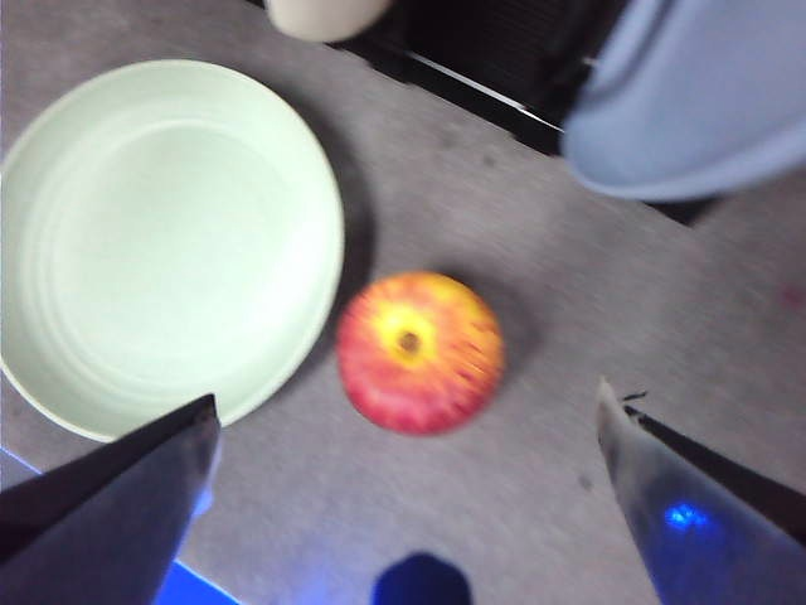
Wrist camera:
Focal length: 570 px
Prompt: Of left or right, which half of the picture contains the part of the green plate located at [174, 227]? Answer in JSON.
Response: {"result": "left"}

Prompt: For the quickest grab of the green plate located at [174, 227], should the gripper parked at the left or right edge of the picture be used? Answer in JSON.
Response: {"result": "left"}

